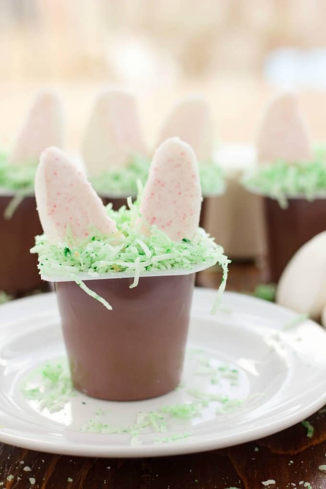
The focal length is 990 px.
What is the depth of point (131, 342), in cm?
42.6
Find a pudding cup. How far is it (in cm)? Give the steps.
Location: (126, 334)
Opposite edges: (71, 371), (193, 288)
Apparent size = sqrt((193 - 71)^2 + (371 - 288)^2) = 148 px
Real size: about 6.4 cm
Depth = focal length * real size / apparent size = 990 * 6.4 / 148 = 42.8 cm
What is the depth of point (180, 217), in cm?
42.9
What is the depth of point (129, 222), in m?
0.440
